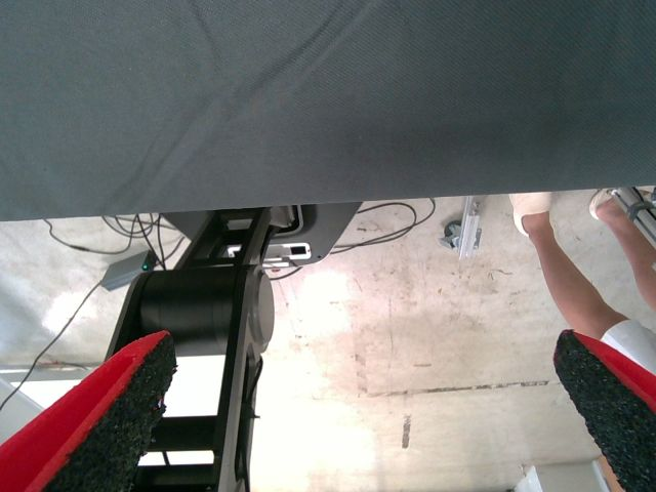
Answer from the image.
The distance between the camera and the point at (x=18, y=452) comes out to 2.3 inches.
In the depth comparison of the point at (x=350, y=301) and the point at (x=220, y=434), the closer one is the point at (x=220, y=434).
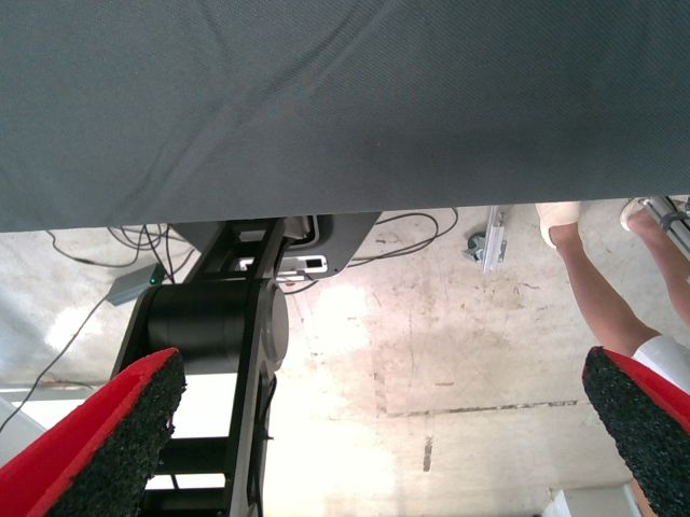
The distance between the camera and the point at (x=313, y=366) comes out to 83.9 inches.
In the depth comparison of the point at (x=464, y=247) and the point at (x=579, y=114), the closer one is the point at (x=579, y=114).
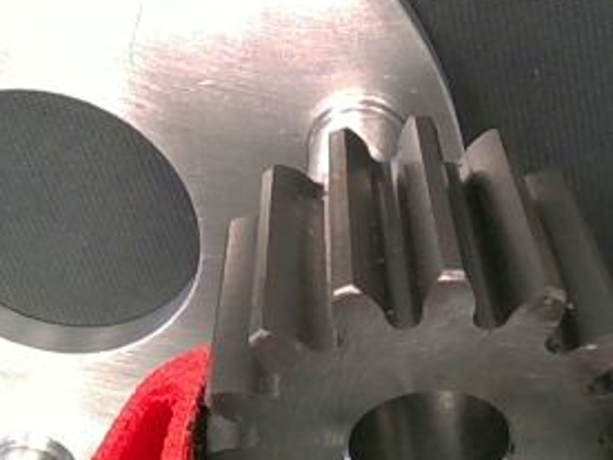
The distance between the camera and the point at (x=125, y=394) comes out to 6.4 inches.
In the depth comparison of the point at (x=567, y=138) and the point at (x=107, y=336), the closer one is the point at (x=567, y=138).
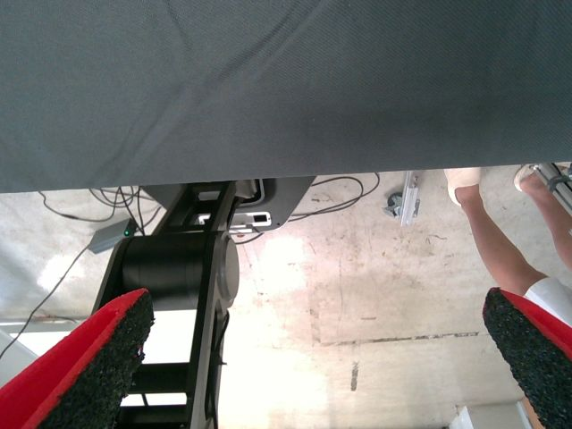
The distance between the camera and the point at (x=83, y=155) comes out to 7.9 inches.
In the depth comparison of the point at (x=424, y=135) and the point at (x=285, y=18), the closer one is the point at (x=285, y=18).
